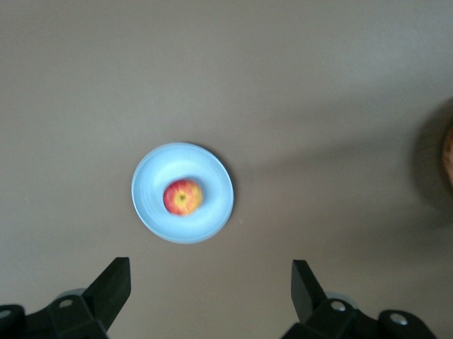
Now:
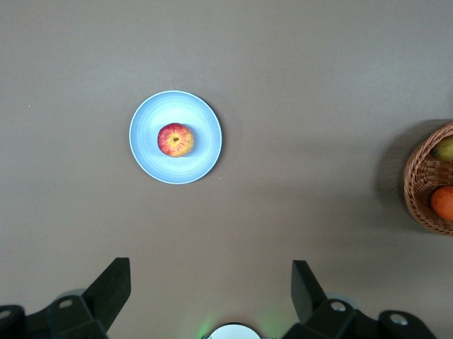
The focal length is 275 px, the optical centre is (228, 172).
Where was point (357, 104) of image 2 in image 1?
[366, 104]
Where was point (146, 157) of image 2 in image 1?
[157, 220]
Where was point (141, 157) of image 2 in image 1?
[152, 222]
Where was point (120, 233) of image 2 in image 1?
[152, 303]
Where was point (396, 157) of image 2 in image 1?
[427, 148]
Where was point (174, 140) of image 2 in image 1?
[181, 198]
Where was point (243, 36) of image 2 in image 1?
[224, 68]
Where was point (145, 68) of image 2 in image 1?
[131, 129]
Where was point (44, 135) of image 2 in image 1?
[48, 225]
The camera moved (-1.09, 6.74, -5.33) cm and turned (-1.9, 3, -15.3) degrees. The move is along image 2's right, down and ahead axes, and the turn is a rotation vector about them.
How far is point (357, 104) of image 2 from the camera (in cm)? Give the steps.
Same point in image 1: (366, 104)
Lens distortion: small
Without the rotation = (366, 104) rotated by (1.9, -3, 15.3) degrees = (363, 133)
Disparity in y = 133 - 104 = 29 px
Pixels from centre = 133 - 172 = -39 px
Depth = (focal length * move down - pixels from centre * move ahead) / disparity = (275 * 6.74 - (-39) * (-5.33)) / 29 = (1853.5 - 207.87) / 29 = 1645.63 / 29 = 56.7 cm
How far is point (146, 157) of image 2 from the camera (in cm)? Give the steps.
Same point in image 1: (157, 220)
Lens distortion: small
Without the rotation = (157, 220) rotated by (1.9, -3, 15.3) degrees = (133, 189)
Disparity in y = 189 - 157 = 32 px
Pixels from centre = 189 - 172 = 17 px
Depth = (focal length * move down - pixels from centre * move ahead) / disparity = (275 * 6.74 - 17 * (-5.33)) / 32 = (1853.5 - (-90.61)) / 32 = 1944.11 / 32 = 60.8 cm
